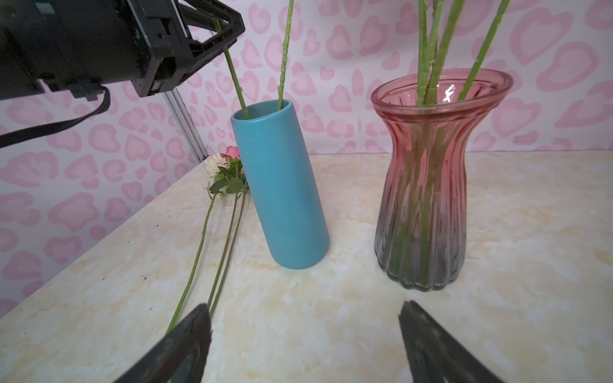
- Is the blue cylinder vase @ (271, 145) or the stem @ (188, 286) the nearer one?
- The blue cylinder vase.
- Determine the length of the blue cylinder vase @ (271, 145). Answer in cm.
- 21.9 cm.
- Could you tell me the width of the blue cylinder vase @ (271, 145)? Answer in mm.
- 80 mm.
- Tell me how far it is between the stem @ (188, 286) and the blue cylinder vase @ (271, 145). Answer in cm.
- 26.5 cm.
